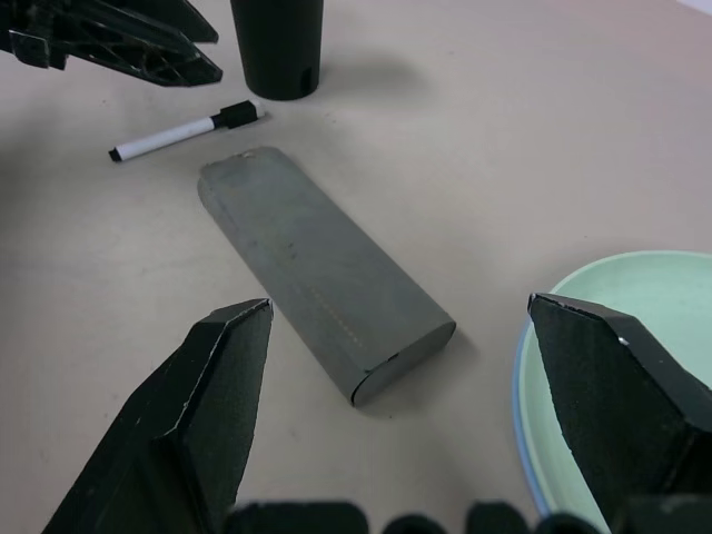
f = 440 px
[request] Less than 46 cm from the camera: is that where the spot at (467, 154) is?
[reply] Yes.
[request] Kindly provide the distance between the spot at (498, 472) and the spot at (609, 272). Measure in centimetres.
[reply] 11.0 cm.
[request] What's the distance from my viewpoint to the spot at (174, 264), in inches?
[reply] 9.3 in.
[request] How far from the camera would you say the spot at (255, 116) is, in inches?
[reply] 12.8 in.
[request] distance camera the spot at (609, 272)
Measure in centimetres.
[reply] 21.1 cm.
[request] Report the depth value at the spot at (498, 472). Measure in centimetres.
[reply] 17.6 cm.
